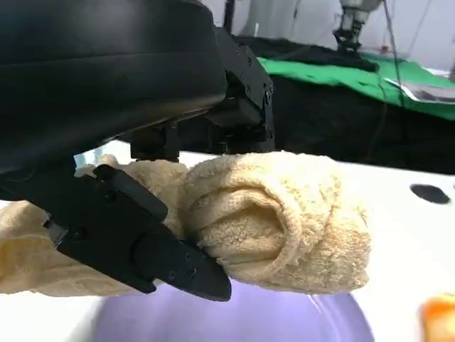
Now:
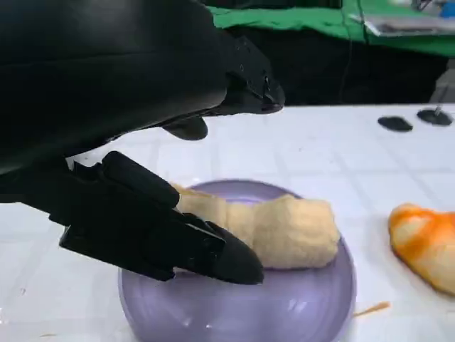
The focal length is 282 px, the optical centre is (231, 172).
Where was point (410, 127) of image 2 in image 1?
[448, 200]
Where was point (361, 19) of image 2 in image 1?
[398, 84]
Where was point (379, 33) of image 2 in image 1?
[415, 98]
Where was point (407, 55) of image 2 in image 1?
[445, 124]
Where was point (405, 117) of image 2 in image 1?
[441, 188]
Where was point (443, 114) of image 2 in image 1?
out of view
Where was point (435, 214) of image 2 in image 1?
out of view
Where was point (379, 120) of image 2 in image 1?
[411, 187]
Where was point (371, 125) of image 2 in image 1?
[404, 191]
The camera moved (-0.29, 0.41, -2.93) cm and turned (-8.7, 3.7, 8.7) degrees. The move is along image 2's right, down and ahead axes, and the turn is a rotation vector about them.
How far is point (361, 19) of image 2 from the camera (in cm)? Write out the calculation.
Match in image 1: (398, 84)
Lens distortion: small
With the camera's turn undone = (398, 84) rotated by (8.7, -3.7, -8.7) degrees = (366, 14)
Disparity in x = 366 - 361 = 5 px, too small to triangulate
Depth: about 75.4 cm
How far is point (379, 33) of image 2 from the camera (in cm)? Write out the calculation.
Match in image 1: (415, 98)
Lens distortion: small
With the camera's turn undone = (415, 98) rotated by (8.7, -3.7, -8.7) degrees = (383, 27)
Disparity in y = 27 - 33 = -6 px, too small to triangulate
Depth: about 67.1 cm
